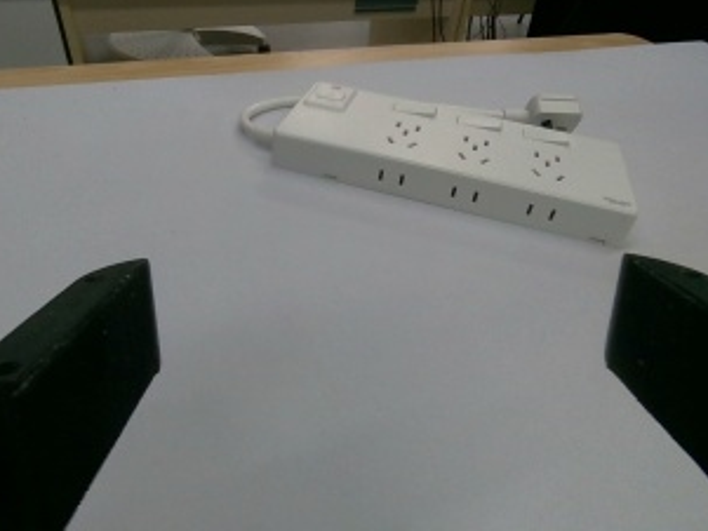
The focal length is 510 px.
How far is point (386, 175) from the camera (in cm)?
30.6
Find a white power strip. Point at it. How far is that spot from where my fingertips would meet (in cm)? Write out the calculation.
Where the fingertips would meet: at (371, 283), depth ≈ 11.4 cm
White power strip: at (457, 158), depth ≈ 30.4 cm
Ahead = object depth − fingertip depth = 30.4 − 11.4 = 19.0 cm
Right of the fingertips ≈ 6.8 cm
Down from the fingertips ≈ -6.2 cm
Straight-line distance = √(ahead² + right² + down²) = √(19.0² + 6.8² + (-6.2)²) = 21.1 cm
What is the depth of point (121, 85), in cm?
39.9
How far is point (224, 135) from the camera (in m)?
0.354
